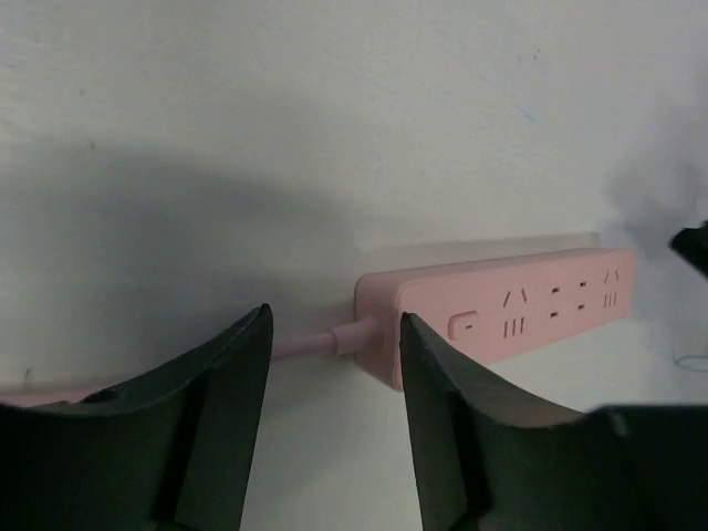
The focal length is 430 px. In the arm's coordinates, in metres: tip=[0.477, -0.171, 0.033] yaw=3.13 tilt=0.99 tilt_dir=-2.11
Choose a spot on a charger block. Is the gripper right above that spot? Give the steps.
Charger block: at (502, 309)
Going straight down, the gripper lands at: (303, 310)
Offset right in the image ≈ 0.086 m
Offset up in the image ≈ -0.004 m
Image right, in the arm's axes = (cos(yaw), sin(yaw)) = (cos(3.13), sin(3.13)) = (-1.000, 0.012)
Image up, in the arm's axes = (-sin(yaw), cos(yaw)) = (-0.012, -1.000)
Move = offset right × image right + offset up × image up = 0.086 × (-1.000, 0.012) + (-0.004) × (-0.012, -1.000) = (-0.086, 0.005) m
Goal = tip + move = (0.477, -0.171) + (-0.086, 0.005) = (0.391, -0.166) m
Distance to move = √((-0.086)² + 0.005²) = 0.086 m
Lined up (within 0.02 m)? 0.086 ≥ 0.02, so no
